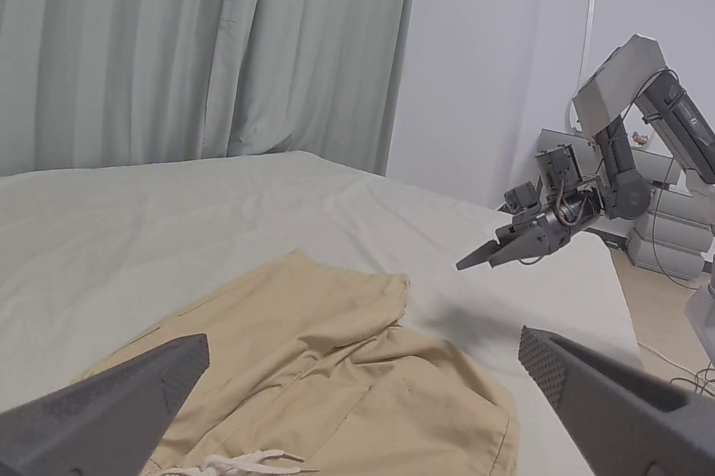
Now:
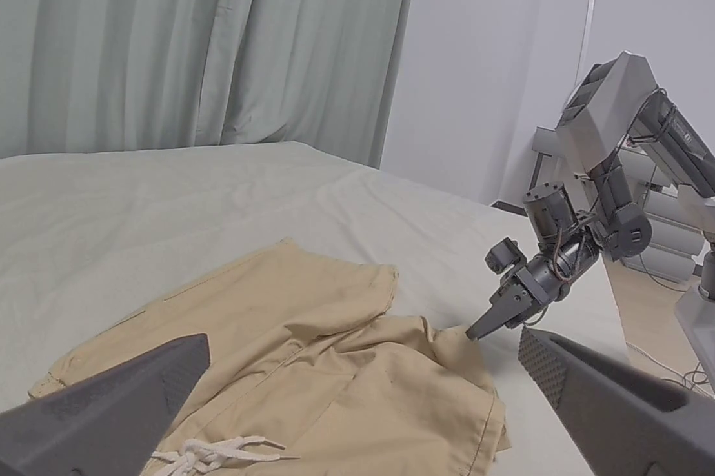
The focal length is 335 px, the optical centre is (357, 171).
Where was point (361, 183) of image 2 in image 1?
[368, 191]
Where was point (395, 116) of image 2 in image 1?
[400, 122]
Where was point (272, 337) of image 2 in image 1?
[287, 350]
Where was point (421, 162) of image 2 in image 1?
[426, 168]
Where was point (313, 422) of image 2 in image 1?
[330, 434]
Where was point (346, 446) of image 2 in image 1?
[364, 456]
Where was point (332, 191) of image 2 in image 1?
[340, 201]
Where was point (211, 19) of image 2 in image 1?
[214, 32]
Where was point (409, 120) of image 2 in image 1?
[414, 126]
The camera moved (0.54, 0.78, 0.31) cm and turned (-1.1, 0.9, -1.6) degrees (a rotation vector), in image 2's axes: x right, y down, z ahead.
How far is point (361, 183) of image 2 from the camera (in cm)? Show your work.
Same point in image 1: (368, 191)
Lens distortion: small
With the camera's turn undone = (368, 191) rotated by (1.1, -0.9, 1.6) degrees = (362, 185)
Disparity in y = 185 - 183 = 2 px, too small to triangulate
Estimated depth ≈ 120.6 cm
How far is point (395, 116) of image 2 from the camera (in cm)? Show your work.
Same point in image 1: (400, 122)
Lens distortion: small
With the camera's turn undone = (400, 122) rotated by (1.1, -0.9, 1.6) degrees = (396, 117)
Disparity in x = 396 - 395 = 1 px, too small to triangulate
Estimated depth ≈ 236.6 cm
